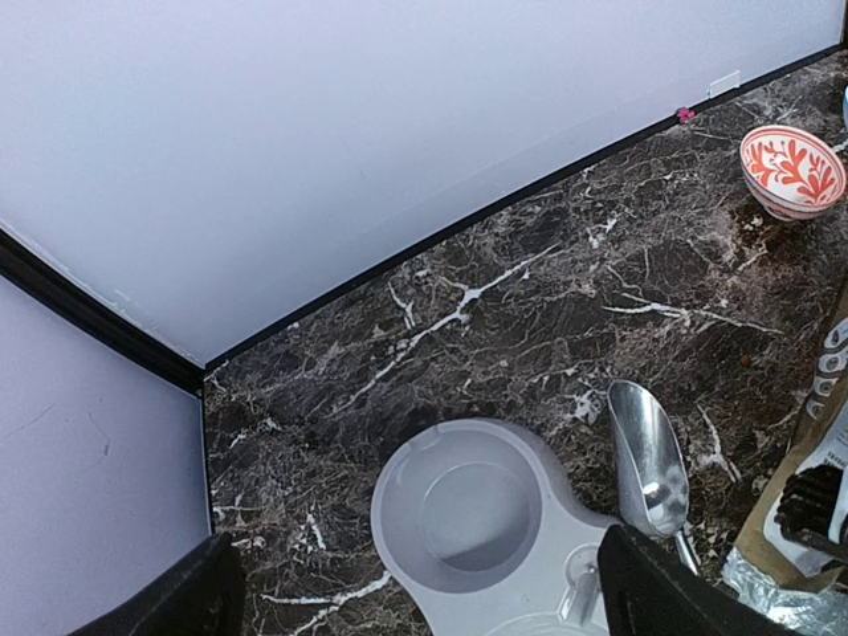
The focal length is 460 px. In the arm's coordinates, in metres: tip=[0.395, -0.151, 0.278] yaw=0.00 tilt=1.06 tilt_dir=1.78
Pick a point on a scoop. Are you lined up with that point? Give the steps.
Scoop: pixel (649, 460)
Spot straight below the gripper: (541, 574)
Error right in the image ≈ 0.082 m
Error up in the image ≈ 0.064 m
Image right, in the arm's axes = (cos(yaw), sin(yaw)) = (cos(0.00), sin(0.00)) = (1.000, 0.000)
Image up, in the arm's axes = (-sin(yaw), cos(yaw)) = (0.000, 1.000)
Move = error right * image right + error up * image up = 0.082 * (1.000, 0.000) + 0.064 * (0.000, 1.000) = (0.082, 0.064) m
Goal = tip + move = (0.395, -0.151) + (0.082, 0.064) = (0.477, -0.087) m
Distance to move = sqrt(0.082^2 + 0.064^2) = 0.104 m
Lined up (within 0.02 m)? 0.104 >= 0.02, so no
